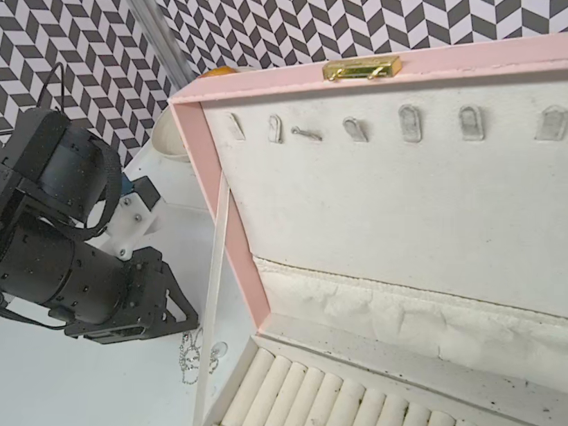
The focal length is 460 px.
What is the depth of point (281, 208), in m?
0.286
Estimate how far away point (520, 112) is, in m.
0.178
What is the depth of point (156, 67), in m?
0.844
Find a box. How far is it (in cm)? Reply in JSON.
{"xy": [478, 200], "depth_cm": 21.2}
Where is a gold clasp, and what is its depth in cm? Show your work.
Location: (359, 67)
Edge pixels: (323, 72), (400, 65)
Size in the image = √((400 − 323)² + (72 − 65)²) = 77 px
Actual size ≈ 3.2 cm
Distance from the camera = focal length × actual size / size in the image = 460 × 3.2 / 77 = 19.1 cm
